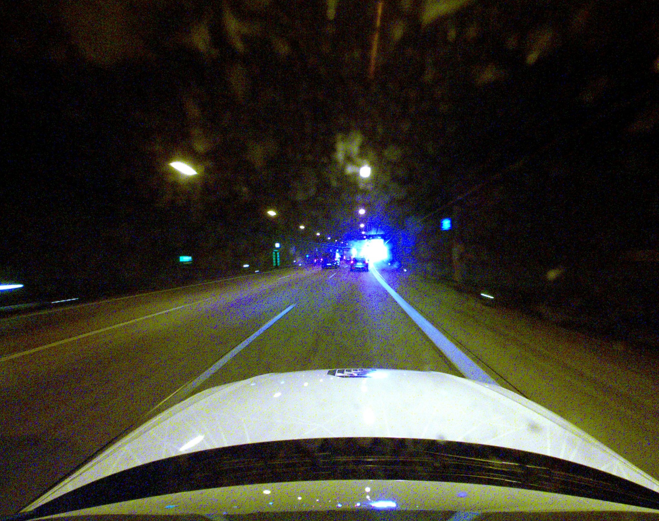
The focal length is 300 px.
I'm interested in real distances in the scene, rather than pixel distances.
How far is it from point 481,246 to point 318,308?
25.0 feet

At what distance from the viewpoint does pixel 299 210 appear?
22501 millimetres

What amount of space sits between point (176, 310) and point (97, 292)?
247 inches

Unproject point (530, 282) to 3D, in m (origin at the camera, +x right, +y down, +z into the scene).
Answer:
(6.07, 0.64, 8.67)

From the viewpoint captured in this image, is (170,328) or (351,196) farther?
(351,196)

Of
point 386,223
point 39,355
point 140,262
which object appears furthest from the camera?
point 386,223

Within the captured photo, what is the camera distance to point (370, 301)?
997 centimetres

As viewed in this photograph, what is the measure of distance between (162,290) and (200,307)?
6.97 metres

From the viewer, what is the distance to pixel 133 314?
8817mm

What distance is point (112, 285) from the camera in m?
14.0

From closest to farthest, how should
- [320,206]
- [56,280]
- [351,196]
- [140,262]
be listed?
[56,280], [140,262], [351,196], [320,206]

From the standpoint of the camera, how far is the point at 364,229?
42.9 metres

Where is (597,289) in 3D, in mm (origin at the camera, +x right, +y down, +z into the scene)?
(5853, 619, 6202)

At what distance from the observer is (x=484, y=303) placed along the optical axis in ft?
29.1

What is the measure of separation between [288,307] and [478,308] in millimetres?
5524

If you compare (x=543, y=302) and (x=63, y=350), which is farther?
(x=543, y=302)

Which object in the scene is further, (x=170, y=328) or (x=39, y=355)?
(x=170, y=328)

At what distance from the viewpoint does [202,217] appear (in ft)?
70.1

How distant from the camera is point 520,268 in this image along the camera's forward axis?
919cm

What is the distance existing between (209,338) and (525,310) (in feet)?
24.2

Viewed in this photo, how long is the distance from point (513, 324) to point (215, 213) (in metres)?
20.2

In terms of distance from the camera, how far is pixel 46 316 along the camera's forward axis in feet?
29.2

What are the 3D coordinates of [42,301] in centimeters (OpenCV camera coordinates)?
(-983, 138, 1099)
